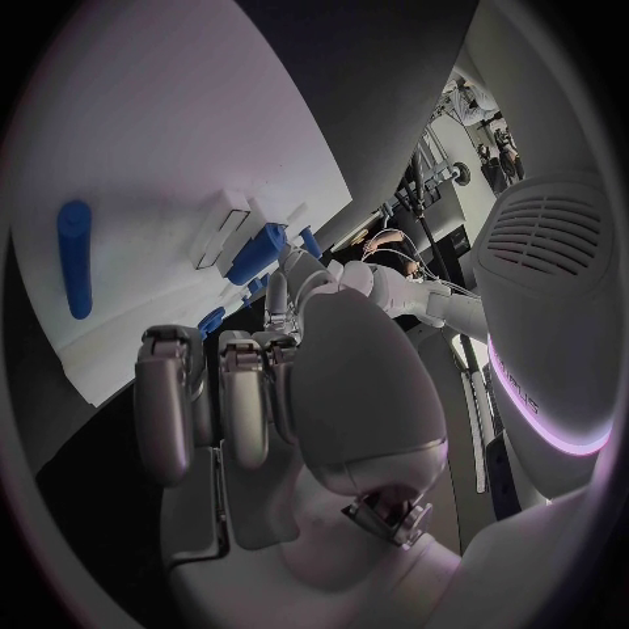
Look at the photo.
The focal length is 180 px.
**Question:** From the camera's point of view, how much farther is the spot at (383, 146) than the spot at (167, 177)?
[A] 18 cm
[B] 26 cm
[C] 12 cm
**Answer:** [C] 12 cm

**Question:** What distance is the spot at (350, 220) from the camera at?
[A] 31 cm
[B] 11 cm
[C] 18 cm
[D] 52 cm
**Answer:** [D] 52 cm

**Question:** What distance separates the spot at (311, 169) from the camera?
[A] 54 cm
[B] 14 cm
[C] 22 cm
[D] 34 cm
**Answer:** [B] 14 cm

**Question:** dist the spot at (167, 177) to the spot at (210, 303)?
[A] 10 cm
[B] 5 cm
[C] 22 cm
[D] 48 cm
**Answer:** [C] 22 cm

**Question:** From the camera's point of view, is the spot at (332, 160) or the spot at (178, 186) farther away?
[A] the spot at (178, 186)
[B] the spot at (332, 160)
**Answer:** [B] the spot at (332, 160)

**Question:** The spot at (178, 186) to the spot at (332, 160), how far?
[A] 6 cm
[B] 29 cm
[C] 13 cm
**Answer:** [C] 13 cm

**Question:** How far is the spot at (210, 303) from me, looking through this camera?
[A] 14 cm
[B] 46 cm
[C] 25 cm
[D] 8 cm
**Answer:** [C] 25 cm

